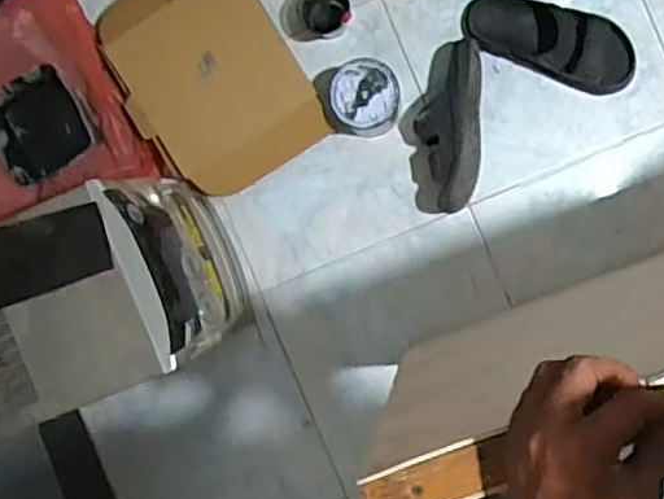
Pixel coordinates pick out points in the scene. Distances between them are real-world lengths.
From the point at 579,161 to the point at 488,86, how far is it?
0.201 metres

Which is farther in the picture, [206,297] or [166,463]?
[166,463]

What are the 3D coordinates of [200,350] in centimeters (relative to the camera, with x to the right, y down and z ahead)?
(-18.8, 14.5, 106.6)

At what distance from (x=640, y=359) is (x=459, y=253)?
74.6cm

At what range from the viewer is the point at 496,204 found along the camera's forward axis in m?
1.267

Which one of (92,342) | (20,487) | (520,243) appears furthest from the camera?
(520,243)

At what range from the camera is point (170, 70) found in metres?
1.225

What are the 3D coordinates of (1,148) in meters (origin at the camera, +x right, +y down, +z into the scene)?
(-0.568, -0.174, 1.289)

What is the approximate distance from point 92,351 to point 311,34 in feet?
2.137

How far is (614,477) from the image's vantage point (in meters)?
0.413

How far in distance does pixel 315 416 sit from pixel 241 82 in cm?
60.5

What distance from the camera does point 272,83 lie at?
1265 mm

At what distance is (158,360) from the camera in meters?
1.010

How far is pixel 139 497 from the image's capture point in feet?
4.516

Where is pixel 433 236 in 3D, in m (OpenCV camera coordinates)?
(0.178, -0.023, 1.292)

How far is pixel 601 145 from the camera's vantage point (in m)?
1.253

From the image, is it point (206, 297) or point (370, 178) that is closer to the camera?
point (206, 297)

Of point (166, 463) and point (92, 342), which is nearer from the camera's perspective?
point (92, 342)

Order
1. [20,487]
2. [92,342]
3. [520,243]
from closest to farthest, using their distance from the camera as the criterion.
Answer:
[92,342], [20,487], [520,243]

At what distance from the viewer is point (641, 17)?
4.049 feet

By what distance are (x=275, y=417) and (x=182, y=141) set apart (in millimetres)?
517

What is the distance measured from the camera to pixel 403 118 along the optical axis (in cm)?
128.4

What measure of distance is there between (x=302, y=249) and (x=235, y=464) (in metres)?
0.413
